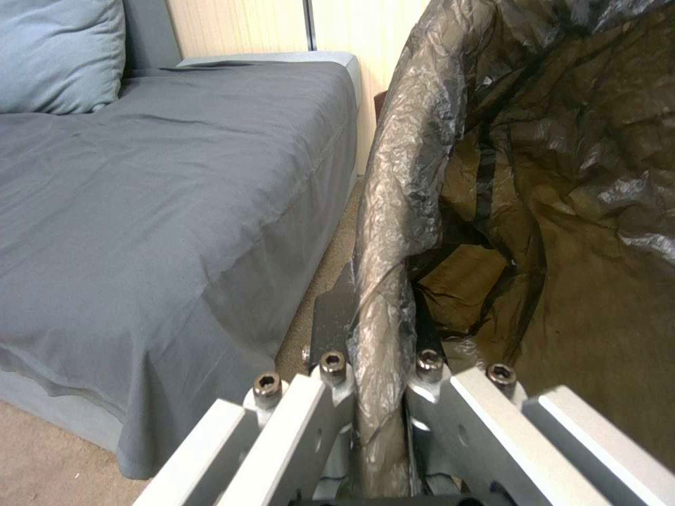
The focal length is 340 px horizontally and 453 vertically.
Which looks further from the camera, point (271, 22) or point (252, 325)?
point (271, 22)

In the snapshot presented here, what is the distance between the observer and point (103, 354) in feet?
0.992

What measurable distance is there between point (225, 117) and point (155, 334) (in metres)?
0.392

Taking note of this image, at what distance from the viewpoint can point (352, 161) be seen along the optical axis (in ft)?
2.631

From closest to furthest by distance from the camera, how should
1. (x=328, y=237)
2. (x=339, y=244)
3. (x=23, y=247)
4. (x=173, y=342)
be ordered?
(x=173, y=342)
(x=23, y=247)
(x=328, y=237)
(x=339, y=244)

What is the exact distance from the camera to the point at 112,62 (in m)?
0.771

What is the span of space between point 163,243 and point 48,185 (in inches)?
10.73

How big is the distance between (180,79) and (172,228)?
53.6 centimetres

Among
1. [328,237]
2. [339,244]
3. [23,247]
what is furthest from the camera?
[339,244]

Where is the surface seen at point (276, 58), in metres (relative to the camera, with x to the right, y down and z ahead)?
(-0.148, -0.375, 0.852)

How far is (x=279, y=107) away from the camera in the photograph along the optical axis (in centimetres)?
62.4

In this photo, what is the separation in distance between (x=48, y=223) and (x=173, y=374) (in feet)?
0.865

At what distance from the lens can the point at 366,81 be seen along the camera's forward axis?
0.875 metres

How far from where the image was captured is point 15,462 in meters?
0.549

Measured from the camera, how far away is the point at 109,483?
513 millimetres

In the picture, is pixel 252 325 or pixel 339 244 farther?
pixel 339 244

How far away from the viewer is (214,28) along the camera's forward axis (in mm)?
934

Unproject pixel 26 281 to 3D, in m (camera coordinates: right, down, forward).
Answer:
(-0.324, 0.017, 0.356)

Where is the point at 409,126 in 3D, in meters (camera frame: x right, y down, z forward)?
(0.026, -0.035, 0.121)

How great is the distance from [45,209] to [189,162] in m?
0.189

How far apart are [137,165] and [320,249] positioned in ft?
1.019

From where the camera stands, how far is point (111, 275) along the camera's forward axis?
0.350 metres

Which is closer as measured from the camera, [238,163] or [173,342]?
[173,342]
